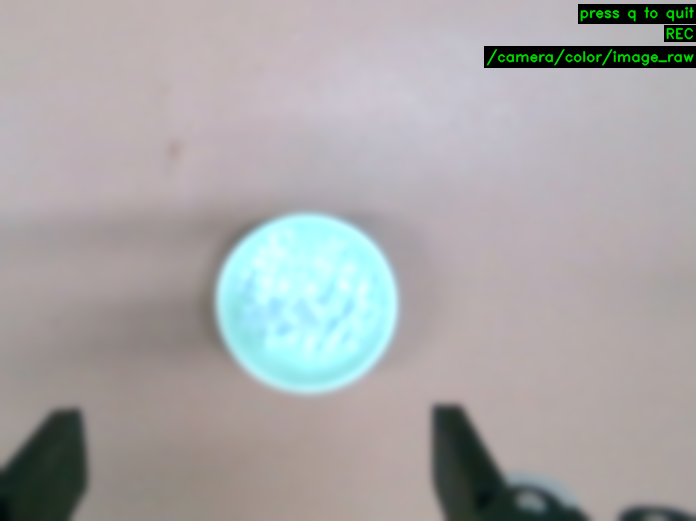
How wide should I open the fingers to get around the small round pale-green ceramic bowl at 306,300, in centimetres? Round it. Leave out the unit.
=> 14
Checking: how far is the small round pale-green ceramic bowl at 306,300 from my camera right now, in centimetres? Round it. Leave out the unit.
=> 47
